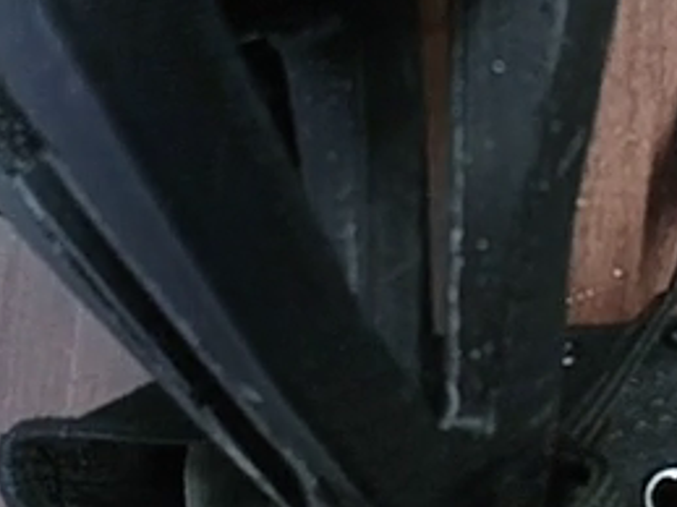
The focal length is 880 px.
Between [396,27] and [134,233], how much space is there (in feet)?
0.111

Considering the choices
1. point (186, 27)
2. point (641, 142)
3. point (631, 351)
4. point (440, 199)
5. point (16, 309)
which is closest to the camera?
point (186, 27)

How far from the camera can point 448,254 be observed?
0.256ft

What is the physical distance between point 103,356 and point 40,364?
2.8 cm

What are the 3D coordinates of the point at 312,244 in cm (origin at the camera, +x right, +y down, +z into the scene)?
(-0.2, -0.1, 6.2)

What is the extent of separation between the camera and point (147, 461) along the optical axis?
0.528 feet

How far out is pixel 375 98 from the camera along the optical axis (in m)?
0.081

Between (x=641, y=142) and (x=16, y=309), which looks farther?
(x=16, y=309)

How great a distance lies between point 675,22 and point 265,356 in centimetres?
14.5

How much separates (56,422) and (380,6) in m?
0.104

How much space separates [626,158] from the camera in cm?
17.5

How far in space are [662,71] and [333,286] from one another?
134mm

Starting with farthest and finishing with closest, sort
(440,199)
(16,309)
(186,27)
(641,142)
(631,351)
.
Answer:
(16,309), (641,142), (631,351), (440,199), (186,27)

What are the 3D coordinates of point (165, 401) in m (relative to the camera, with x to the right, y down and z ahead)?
(-0.032, 0.027, 0.158)

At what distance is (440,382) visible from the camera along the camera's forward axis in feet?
0.261

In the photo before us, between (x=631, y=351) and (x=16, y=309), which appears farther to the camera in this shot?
(x=16, y=309)

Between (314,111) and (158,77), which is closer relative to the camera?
(158,77)

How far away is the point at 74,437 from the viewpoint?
0.495 ft

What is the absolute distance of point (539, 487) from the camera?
85 mm

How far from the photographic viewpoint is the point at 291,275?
2.44 inches

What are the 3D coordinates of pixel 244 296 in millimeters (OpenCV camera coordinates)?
(-7, 3, 61)

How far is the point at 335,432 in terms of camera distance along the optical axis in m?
0.069
